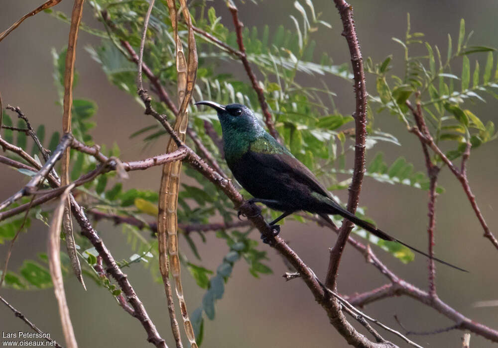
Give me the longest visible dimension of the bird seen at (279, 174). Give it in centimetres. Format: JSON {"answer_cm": 21.5}
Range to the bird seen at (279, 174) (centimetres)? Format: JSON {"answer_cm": 57.6}
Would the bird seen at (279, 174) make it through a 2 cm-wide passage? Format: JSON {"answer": false}
